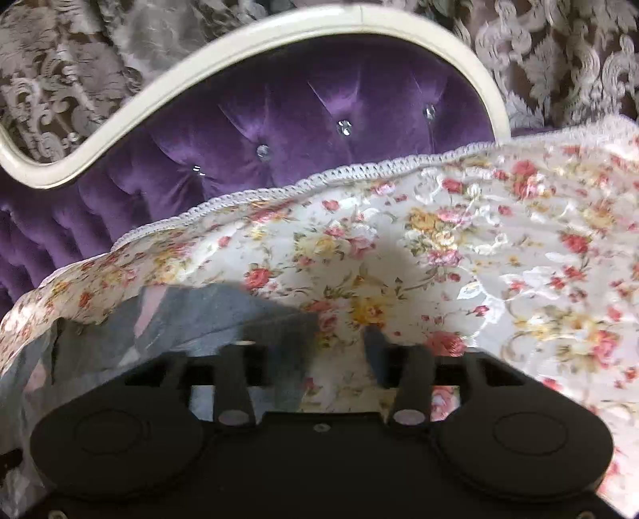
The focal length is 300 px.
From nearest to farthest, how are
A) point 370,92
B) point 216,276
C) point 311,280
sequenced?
point 311,280, point 216,276, point 370,92

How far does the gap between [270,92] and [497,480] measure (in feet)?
1.10

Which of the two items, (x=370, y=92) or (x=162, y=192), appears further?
(x=162, y=192)

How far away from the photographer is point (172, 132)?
29.4cm

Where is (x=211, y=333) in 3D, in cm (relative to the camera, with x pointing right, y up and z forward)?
(-7.2, -4.4, 17.8)

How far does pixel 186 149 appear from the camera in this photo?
30.3 cm

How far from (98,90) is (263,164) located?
11.54 inches

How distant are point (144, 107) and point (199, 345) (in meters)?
0.32

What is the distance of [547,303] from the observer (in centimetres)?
13.6

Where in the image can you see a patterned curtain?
(559, 52)

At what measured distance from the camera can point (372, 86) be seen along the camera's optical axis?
0.887 ft

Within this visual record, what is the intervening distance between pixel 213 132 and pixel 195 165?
1.78 inches

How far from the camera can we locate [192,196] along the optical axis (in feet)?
1.09

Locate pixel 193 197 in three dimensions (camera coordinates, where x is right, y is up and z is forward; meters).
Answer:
(-0.160, 0.081, 0.333)

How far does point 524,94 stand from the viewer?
295 millimetres

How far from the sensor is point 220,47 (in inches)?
10.22

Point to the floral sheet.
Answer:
(519, 260)

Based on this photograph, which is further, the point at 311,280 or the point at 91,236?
the point at 91,236

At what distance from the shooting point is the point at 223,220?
0.978ft
